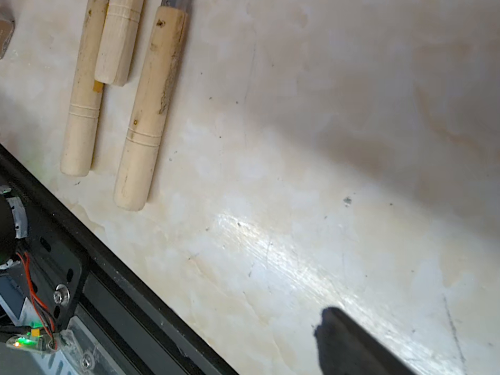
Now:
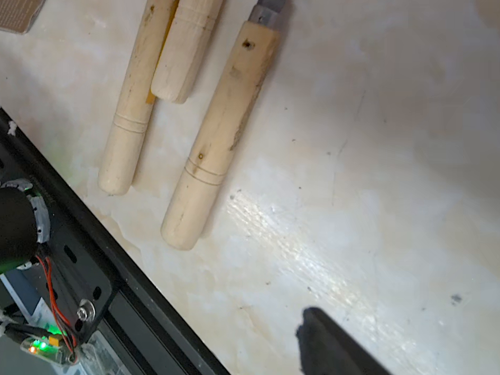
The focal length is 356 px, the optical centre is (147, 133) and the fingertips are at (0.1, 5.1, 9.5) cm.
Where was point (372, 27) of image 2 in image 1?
out of view
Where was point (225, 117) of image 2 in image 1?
[150, 85]
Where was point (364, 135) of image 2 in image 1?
[260, 80]
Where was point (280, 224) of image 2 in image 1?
[210, 173]
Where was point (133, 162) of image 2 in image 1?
[89, 145]
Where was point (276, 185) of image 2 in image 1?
[202, 140]
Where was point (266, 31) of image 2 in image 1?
[173, 11]
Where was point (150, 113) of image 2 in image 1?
[100, 102]
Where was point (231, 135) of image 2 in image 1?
[157, 100]
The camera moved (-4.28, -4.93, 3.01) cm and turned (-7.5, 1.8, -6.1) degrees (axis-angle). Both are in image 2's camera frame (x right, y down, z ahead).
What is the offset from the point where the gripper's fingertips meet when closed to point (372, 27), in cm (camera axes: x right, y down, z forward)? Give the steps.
Match in image 1: out of view, so can't triangulate
Depth ≈ 17.1 cm
Right of the camera ≈ 10.8 cm
Down from the camera ≈ -4.8 cm
Offset = (right, down, depth) - fingertips = (10.8, -4.8, 17.1) - (0.1, 5.1, 9.5) = (10.7, -9.9, 7.6) cm
Would the fingertips close on that exact spot? no
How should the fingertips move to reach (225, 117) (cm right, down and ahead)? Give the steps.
Match in image 1: (150, 85)
Lens distortion: small
Without the rotation = (150, 85) rotated by (7.5, -1.8, 6.1) degrees = (146, 37)
Disparity in y = 37 - 117 = -80 px
Pixels from centre = 37 - 133 = -96 px
Depth = (focal length × move down - pixels from centre × move ahead) / disparity = (356 × (-4.93) - (-96) × 3.01) / (-80) = (-1755.08 - (-288.96)) / (-80) = -1466.12 / (-80) = 18.3 cm
Right of the camera = (x - centre x) × depth / focal length = (225 - 147) × 18.3 / 356 = 4.0 cm
Down from the camera = (y - centre y) × depth / focal length = (117 - 133) × 18.3 / 356 = -0.8 cm
Offset = (right, down, depth) - fingertips = (4.0, -0.8, 18.3) - (0.1, 5.1, 9.5) = (3.9, -5.9, 8.8) cm
Would the fingertips close on that exact spot? no
